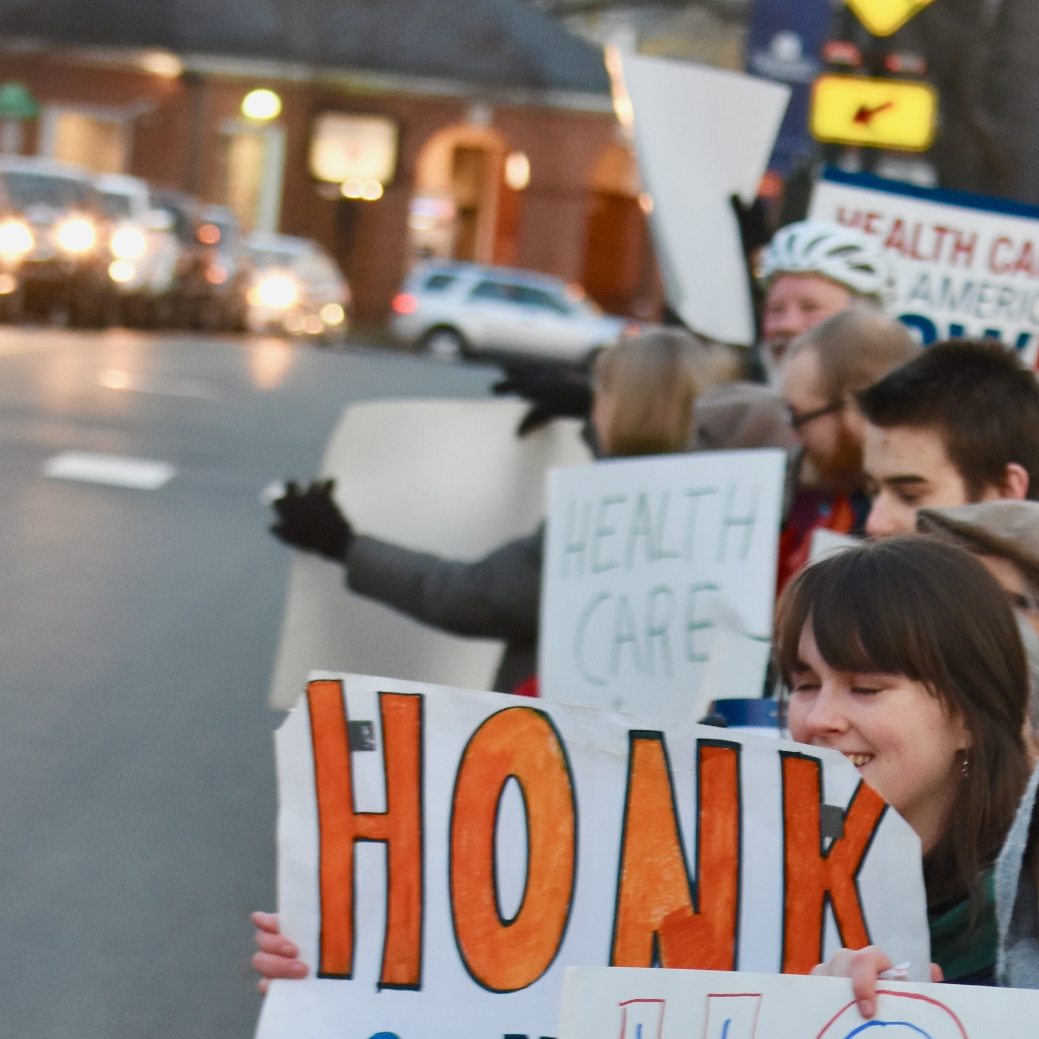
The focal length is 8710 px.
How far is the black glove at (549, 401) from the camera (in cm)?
1470.0
